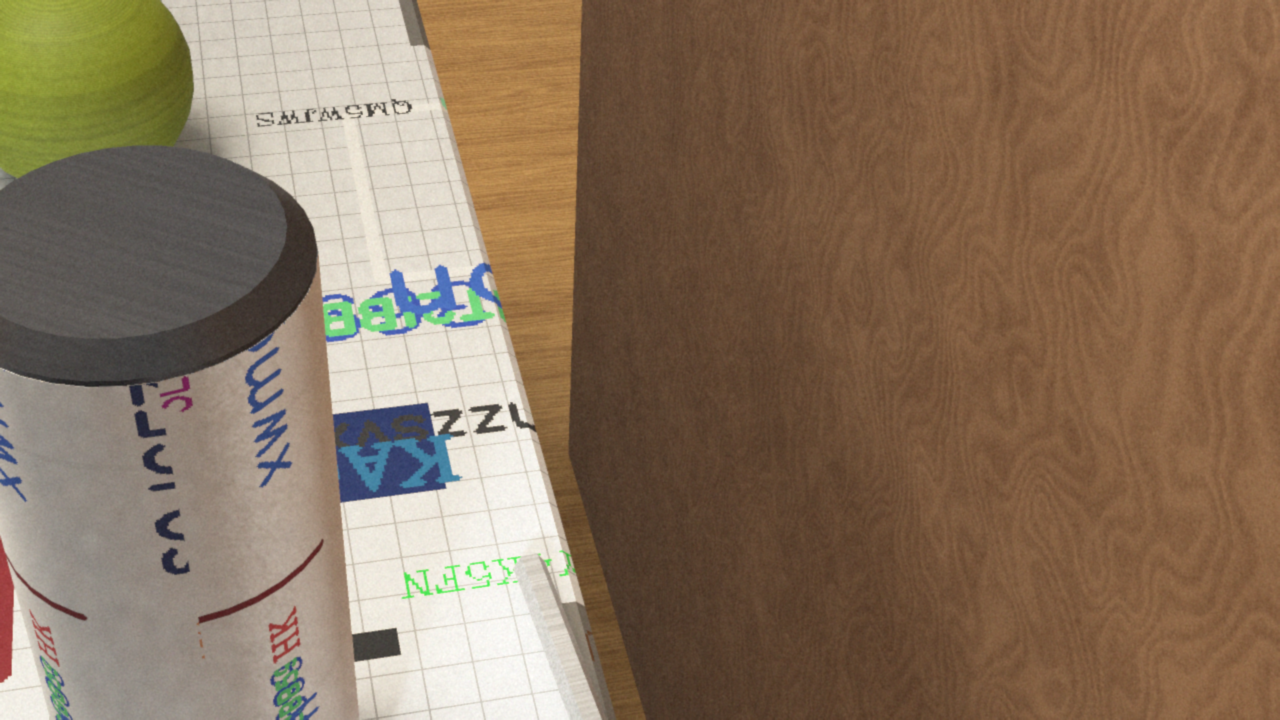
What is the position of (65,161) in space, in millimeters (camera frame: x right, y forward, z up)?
(-86, 269, 30)

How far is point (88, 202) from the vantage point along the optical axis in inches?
10.30

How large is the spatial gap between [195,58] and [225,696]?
0.297m

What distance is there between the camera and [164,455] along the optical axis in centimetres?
25.0

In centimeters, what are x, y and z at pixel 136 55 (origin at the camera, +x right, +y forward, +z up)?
(-12.7, 45.6, 7.7)

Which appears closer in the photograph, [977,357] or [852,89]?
[977,357]

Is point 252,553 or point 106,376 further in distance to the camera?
point 252,553

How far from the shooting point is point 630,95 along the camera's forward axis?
980mm

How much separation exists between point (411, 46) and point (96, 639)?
307 mm

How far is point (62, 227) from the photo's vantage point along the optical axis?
257 millimetres

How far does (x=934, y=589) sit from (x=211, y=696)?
0.364 m

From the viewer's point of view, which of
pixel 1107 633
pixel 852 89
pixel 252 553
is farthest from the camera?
pixel 852 89

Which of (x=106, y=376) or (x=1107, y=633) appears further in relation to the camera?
(x=1107, y=633)

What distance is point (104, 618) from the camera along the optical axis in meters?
0.271

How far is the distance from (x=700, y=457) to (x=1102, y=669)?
442 millimetres

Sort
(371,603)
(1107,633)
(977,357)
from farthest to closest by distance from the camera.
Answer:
1. (977,357)
2. (1107,633)
3. (371,603)

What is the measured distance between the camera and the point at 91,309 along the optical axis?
0.800ft

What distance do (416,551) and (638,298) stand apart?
0.634 m

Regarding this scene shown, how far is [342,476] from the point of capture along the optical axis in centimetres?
41.0

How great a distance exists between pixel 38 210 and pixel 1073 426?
0.308 m

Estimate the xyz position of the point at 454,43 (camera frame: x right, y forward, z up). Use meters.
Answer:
(-0.179, 1.748, 0.306)

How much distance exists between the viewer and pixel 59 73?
1.465 feet

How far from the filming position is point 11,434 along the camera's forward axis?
0.821ft
